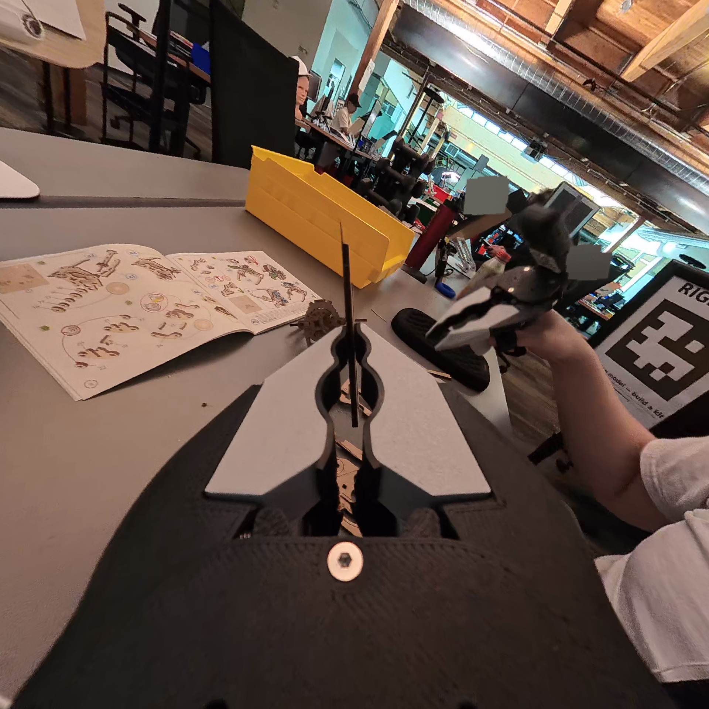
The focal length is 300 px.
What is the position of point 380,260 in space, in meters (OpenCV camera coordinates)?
(0.043, -0.155, 0.488)

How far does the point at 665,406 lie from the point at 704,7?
4779 millimetres

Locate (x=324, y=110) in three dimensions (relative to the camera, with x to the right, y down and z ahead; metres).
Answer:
(-0.429, -3.469, 4.237)

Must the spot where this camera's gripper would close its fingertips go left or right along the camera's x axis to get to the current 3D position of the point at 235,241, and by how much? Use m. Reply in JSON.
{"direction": "left", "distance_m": 0.175}

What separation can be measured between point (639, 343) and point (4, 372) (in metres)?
0.948

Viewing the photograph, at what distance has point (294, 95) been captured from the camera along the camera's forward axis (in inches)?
42.39

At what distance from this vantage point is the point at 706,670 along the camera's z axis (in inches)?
7.33

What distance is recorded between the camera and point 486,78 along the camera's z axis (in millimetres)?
4818

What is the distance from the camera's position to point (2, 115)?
1.798m

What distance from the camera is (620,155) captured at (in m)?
4.674

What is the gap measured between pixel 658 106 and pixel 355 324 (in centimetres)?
654.8

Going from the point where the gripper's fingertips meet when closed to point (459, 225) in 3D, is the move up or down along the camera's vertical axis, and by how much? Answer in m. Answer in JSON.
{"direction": "up", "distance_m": 0.497}

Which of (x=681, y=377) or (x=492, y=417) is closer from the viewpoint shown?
(x=492, y=417)

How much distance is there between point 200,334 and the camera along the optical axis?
0.248m

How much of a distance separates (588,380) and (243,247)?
19.56 inches

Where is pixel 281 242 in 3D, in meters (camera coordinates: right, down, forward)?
(-0.128, -0.197, 0.521)

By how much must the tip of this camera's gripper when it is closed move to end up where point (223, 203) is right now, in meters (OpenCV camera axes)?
(-0.233, -0.255, 0.379)

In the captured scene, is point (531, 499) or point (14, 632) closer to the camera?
point (531, 499)

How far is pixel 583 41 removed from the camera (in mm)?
4062

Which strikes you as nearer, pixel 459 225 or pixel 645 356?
pixel 645 356

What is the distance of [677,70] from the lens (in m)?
3.771

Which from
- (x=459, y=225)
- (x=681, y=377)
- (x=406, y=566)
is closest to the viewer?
(x=406, y=566)

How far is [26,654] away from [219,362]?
0.181m

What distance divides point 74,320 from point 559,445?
37.55 inches

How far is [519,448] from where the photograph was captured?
1.819m

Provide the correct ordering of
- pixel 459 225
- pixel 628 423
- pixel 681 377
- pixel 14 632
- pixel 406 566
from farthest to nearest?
pixel 459 225 > pixel 681 377 > pixel 628 423 > pixel 14 632 > pixel 406 566

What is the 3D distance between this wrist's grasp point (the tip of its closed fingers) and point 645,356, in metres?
0.784
